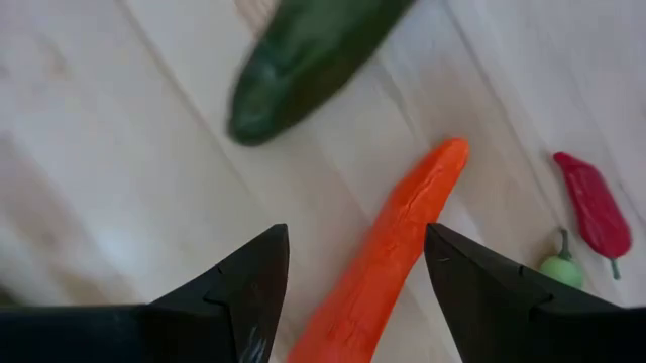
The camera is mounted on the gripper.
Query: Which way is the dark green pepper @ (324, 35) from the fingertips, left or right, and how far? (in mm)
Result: left by 12 mm
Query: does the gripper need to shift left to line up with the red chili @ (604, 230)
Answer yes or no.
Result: no
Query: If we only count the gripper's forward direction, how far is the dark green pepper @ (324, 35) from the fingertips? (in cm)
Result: 3.2 cm
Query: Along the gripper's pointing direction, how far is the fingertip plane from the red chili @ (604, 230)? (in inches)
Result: 1.1 in
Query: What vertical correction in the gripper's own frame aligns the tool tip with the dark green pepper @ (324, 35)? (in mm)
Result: up by 64 mm
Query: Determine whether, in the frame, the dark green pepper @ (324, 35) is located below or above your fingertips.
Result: above
